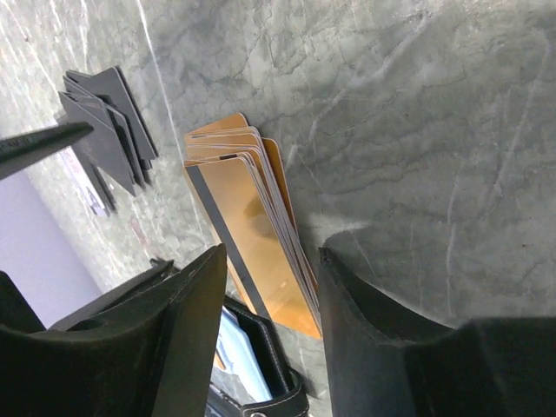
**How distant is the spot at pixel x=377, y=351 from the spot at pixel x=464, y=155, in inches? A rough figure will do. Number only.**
2

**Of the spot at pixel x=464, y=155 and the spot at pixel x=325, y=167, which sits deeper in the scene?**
spot at pixel x=325, y=167

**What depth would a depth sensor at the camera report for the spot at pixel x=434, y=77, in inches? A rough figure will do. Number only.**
3

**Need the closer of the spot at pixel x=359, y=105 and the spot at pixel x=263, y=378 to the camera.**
spot at pixel x=359, y=105

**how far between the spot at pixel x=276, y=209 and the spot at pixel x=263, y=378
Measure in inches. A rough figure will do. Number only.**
6

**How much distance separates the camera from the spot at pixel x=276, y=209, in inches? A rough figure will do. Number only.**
6

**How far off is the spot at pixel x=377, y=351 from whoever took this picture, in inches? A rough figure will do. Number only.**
2

